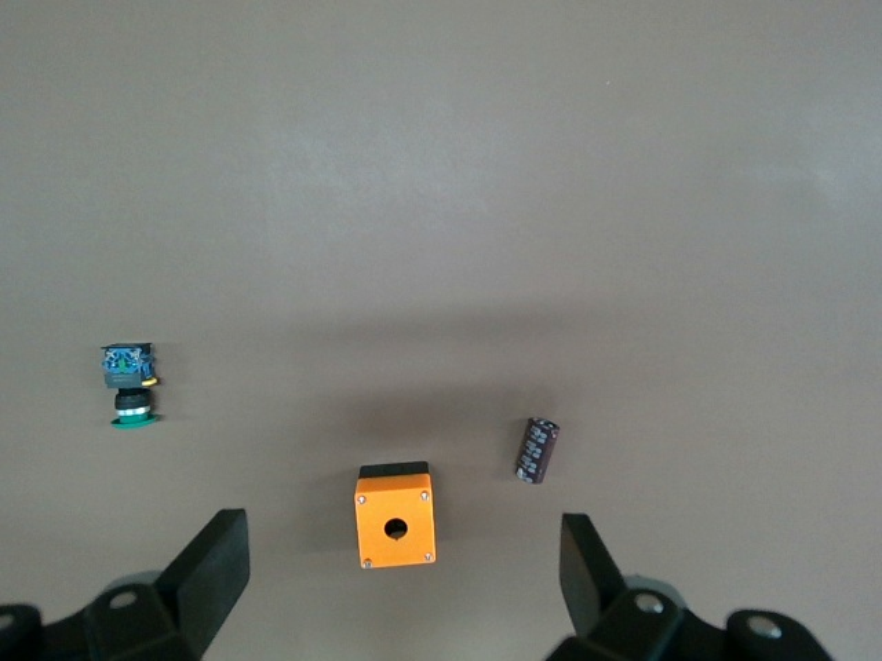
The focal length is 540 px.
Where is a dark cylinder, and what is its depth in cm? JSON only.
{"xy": [540, 448], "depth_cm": 53.8}
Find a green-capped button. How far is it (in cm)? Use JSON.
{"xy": [130, 386], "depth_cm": 48.9}
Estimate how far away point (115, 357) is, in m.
0.484
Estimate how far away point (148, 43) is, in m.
0.465
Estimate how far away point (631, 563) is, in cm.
60.3
